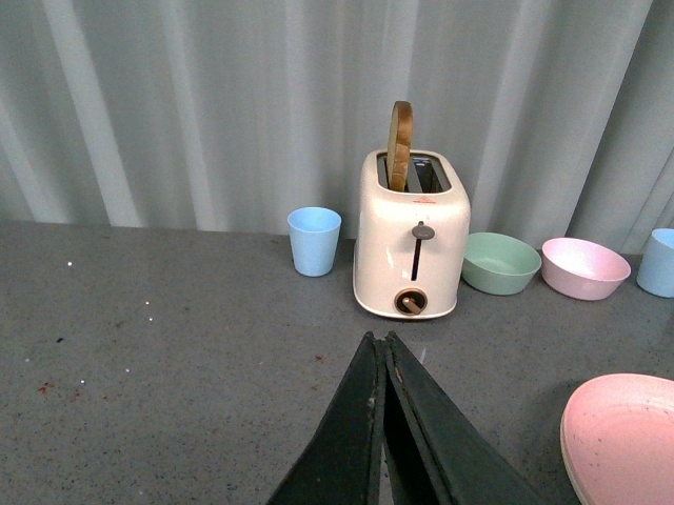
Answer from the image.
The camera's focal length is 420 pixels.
Looking at the picture, what's the actual width of the toaster at (413, 231) (cm)?
13 centimetres

